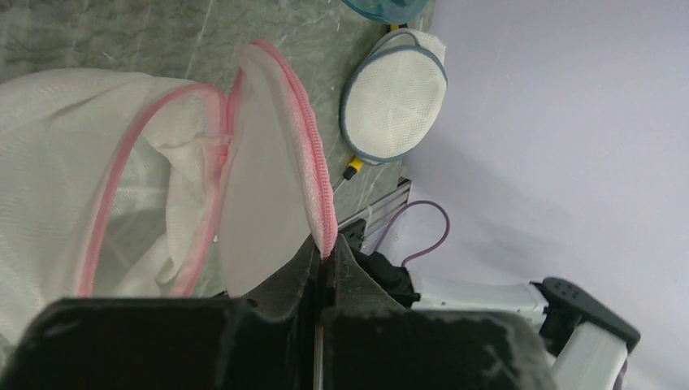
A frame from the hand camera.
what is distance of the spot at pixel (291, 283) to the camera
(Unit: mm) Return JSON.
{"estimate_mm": 89}
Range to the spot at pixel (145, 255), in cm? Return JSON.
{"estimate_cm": 27.3}
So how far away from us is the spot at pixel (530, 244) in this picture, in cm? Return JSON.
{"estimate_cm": 64.3}
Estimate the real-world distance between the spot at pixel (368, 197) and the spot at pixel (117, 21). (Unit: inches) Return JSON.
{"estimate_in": 17.8}
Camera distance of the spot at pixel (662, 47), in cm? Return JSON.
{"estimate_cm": 46.8}
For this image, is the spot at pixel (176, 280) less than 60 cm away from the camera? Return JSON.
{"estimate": true}
